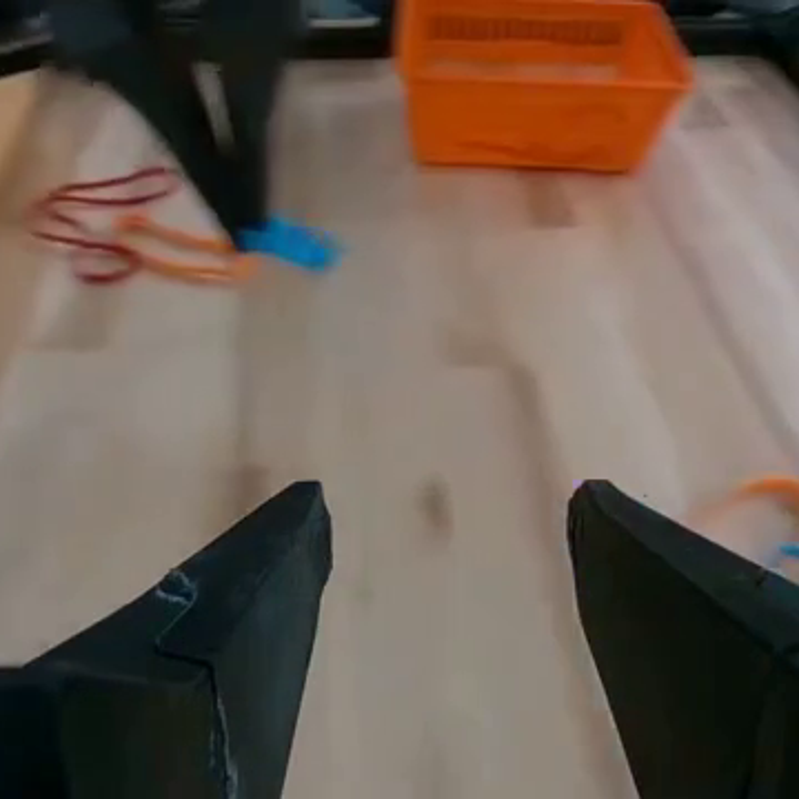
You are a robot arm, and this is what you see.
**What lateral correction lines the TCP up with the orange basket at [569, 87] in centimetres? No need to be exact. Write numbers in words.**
Right eight centimetres

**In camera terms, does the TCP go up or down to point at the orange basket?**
Up

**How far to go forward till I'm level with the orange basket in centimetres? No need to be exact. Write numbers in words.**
Thirty centimetres

